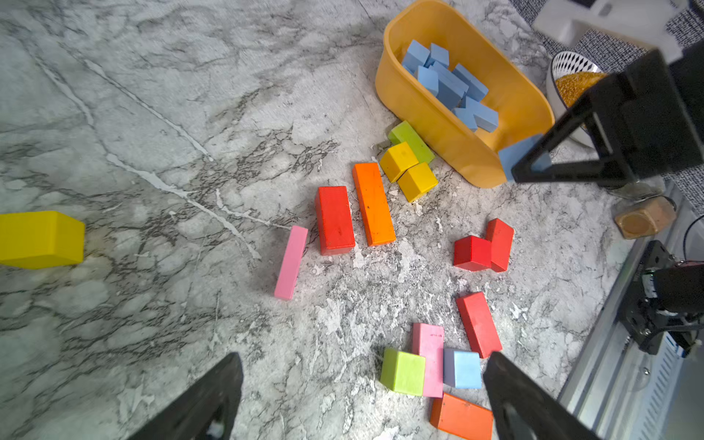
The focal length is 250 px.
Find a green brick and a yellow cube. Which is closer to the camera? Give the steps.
Green brick: pixel (404, 365), depth: about 21.1 cm
Yellow cube: pixel (399, 158), depth: about 27.5 cm
Compare the depths: 21.1 < 27.5
Closer: green brick
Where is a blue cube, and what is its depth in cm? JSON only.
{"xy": [460, 362], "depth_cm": 22.8}
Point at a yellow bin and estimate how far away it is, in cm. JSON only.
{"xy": [429, 22], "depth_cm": 34.1}
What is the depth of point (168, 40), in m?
0.26
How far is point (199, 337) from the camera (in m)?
0.20
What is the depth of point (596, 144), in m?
0.17
